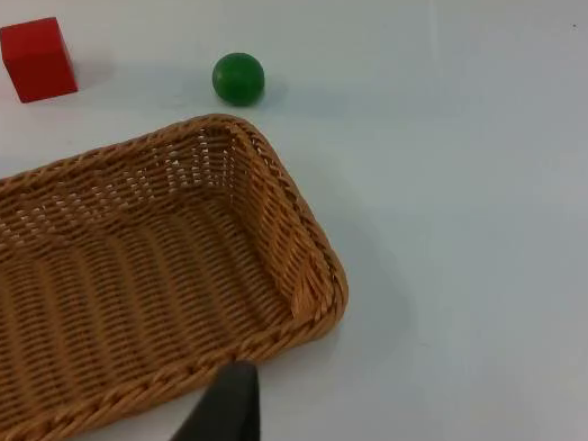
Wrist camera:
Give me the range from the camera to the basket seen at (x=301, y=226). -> 42.0 centimeters
